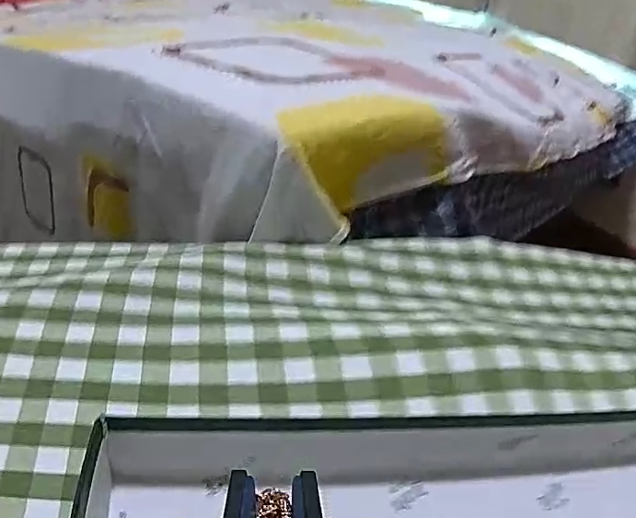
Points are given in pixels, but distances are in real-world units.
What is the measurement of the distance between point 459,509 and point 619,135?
1.335 m

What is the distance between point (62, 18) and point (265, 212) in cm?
84.1

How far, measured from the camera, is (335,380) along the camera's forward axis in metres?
0.277

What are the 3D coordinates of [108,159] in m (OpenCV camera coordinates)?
(-0.209, -0.106, 0.544)

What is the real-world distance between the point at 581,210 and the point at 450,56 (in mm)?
912

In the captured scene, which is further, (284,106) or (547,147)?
(547,147)

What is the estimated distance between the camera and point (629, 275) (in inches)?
19.21

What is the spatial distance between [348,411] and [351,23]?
3.425ft

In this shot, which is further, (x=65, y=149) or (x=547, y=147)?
(x=547, y=147)

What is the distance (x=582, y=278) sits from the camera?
1.503ft

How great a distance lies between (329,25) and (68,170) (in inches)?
25.69

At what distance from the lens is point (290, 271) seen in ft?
1.253

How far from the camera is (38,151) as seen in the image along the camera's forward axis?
2.080 ft

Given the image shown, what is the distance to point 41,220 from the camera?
682mm

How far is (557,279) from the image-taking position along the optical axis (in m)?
0.448

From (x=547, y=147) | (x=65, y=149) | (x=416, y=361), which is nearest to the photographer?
(x=416, y=361)

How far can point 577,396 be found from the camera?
288 mm

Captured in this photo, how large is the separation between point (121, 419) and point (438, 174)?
44.2 centimetres

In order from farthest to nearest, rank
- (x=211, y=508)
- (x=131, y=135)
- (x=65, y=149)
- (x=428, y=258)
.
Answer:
(x=65, y=149)
(x=131, y=135)
(x=428, y=258)
(x=211, y=508)

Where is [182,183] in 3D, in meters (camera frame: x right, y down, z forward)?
(-0.116, -0.067, 0.484)

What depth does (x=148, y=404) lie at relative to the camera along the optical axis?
250 millimetres

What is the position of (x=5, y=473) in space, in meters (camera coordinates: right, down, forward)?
(-0.131, 0.087, 0.200)

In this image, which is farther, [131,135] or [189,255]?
[131,135]
